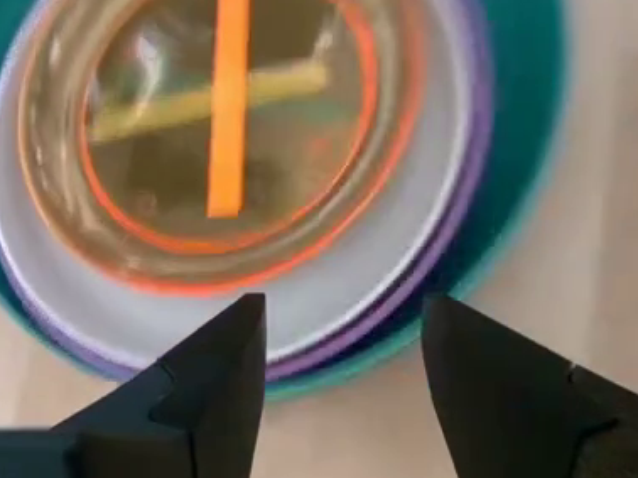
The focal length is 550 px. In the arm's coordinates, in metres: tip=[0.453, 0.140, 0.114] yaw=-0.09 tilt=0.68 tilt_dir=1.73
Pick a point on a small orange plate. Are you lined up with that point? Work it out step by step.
Small orange plate: at (174, 176)
Going straight down, the gripper lands at: (373, 354)
Offset right in the image ≈ -0.070 m
Offset up in the image ≈ 0.067 m
Image right, in the arm's axes = (cos(yaw), sin(yaw)) = (cos(-0.09), sin(-0.09)) = (0.996, -0.090)
Image up, in the arm's axes = (-sin(yaw), cos(yaw)) = (0.090, 0.996)
Move = offset right × image right + offset up × image up = -0.070 × (0.996, -0.090) + 0.067 × (0.090, 0.996) = (-0.064, 0.073) m
Target = tip + move = (0.453, 0.140) + (-0.064, 0.073) = (0.389, 0.213) m
Length of the move = √((-0.064)² + 0.073²) = 0.097 m
Lined up (within 0.02 m)? 0.097 ≥ 0.02, so no
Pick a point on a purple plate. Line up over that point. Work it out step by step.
Purple plate: at (466, 176)
Going straight down, the gripper lands at: (373, 354)
Offset right in the image ≈ 0.032 m
Offset up in the image ≈ 0.053 m
Image right, in the arm's axes = (cos(yaw), sin(yaw)) = (cos(-0.09), sin(-0.09)) = (0.996, -0.090)
Image up, in the arm's axes = (-sin(yaw), cos(yaw)) = (0.090, 0.996)
Move = offset right × image right + offset up × image up = 0.032 × (0.996, -0.090) + 0.053 × (0.090, 0.996) = (0.037, 0.050) m
Target = tip + move = (0.453, 0.140) + (0.037, 0.050) = (0.490, 0.190) m
Length of the move = √(0.037² + 0.050²) = 0.062 m
Lined up already (within 0.02 m)? 0.062 ≥ 0.02, so no
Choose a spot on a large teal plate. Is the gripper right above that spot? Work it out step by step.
Large teal plate: at (520, 75)
Going straight down, the gripper lands at: (373, 354)
Offset right in the image ≈ 0.056 m
Offset up in the image ≈ 0.094 m
Image right, in the arm's axes = (cos(yaw), sin(yaw)) = (cos(-0.09), sin(-0.09)) = (0.996, -0.090)
Image up, in the arm's axes = (-sin(yaw), cos(yaw)) = (0.090, 0.996)
Move = offset right × image right + offset up × image up = 0.056 × (0.996, -0.090) + 0.094 × (0.090, 0.996) = (0.064, 0.089) m
Target = tip + move = (0.453, 0.140) + (0.064, 0.089) = (0.517, 0.229) m
Length of the move = √(0.064² + 0.089²) = 0.110 m
Lined up (within 0.02 m)? 0.110 ≥ 0.02, so no
